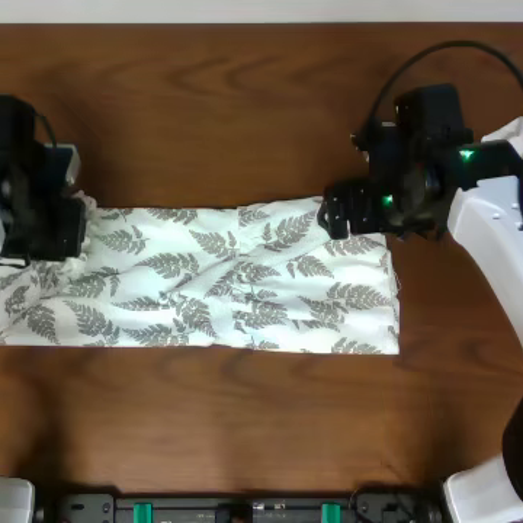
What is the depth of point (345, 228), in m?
0.766
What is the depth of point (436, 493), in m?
0.710
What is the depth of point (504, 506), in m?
0.570
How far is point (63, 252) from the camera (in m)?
0.696
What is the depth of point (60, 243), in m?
0.698
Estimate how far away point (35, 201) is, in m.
0.653
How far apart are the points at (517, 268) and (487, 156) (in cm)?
12.5
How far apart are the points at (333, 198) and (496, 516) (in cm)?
36.0
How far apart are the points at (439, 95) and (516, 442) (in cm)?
32.9
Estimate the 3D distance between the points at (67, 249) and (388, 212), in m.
0.347
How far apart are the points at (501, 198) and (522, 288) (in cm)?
8.7
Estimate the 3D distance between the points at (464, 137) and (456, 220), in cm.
11.3
